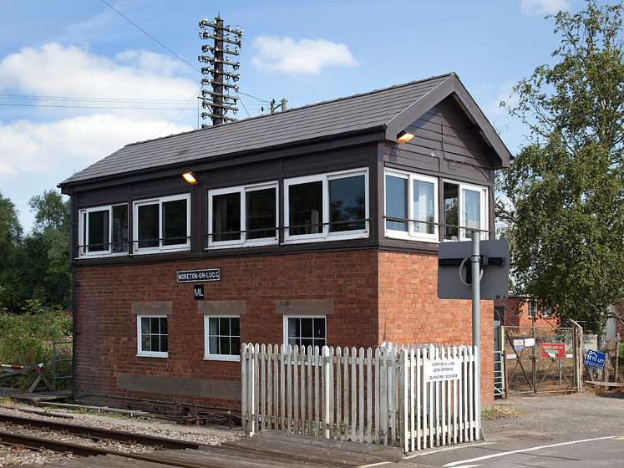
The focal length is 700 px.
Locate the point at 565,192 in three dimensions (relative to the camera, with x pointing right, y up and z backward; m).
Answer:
(8.20, 1.34, -22.81)

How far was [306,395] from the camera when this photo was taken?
41.4 feet

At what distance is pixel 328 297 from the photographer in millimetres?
13021

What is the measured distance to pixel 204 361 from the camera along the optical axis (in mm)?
15160

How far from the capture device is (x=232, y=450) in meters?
9.91

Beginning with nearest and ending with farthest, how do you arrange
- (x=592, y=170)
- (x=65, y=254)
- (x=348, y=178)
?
(x=348, y=178) → (x=592, y=170) → (x=65, y=254)

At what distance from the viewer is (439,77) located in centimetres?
1393

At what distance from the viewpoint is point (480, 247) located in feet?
32.1

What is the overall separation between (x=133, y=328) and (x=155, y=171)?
12.4ft

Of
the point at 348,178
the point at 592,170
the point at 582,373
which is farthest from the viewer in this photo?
the point at 592,170

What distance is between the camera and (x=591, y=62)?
2497 centimetres

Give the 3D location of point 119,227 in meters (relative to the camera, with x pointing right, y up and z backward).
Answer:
(-4.79, 0.16, -17.47)

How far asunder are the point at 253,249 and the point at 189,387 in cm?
355

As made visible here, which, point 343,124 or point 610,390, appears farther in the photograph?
point 610,390

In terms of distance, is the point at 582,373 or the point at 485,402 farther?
the point at 582,373

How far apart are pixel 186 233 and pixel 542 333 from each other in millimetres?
10831

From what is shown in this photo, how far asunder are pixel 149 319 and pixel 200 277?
7.08 ft

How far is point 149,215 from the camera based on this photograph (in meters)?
16.8

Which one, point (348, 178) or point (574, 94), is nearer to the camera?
point (348, 178)

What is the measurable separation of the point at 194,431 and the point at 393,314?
4265 millimetres

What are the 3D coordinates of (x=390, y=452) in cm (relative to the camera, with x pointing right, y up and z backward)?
(104, -290, -934)

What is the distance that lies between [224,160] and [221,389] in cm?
484

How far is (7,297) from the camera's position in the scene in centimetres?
6251
